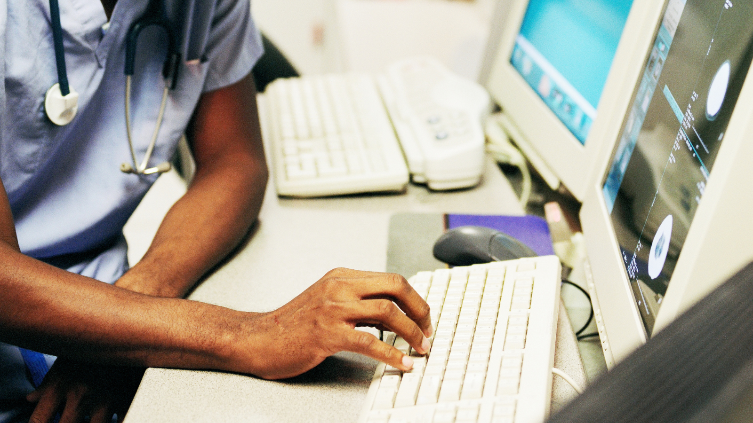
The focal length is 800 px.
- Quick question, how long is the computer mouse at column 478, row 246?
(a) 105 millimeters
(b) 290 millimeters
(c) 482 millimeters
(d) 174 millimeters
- (a)
